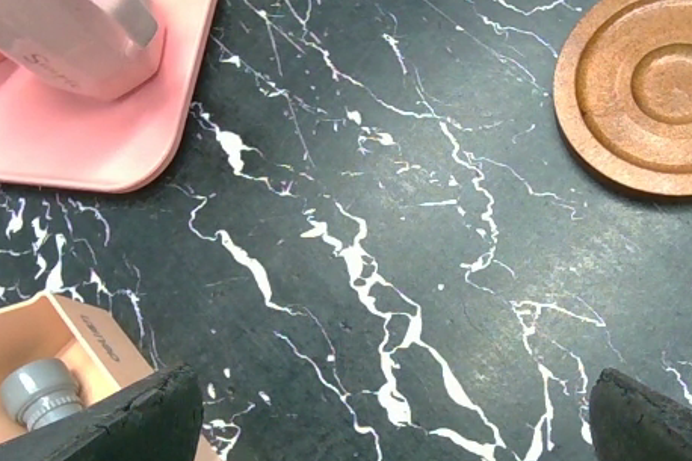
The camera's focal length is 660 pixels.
Prompt: If the grey cylinder at (40, 387) were pushed directly toward the centre of the photo, which way would it move in the image, left or right?
Response: right

Prompt: If the camera rolled a full turn around its lens axis, which side of the image would the ringed brown coaster at (685, 80) be on, left or right?
Response: right

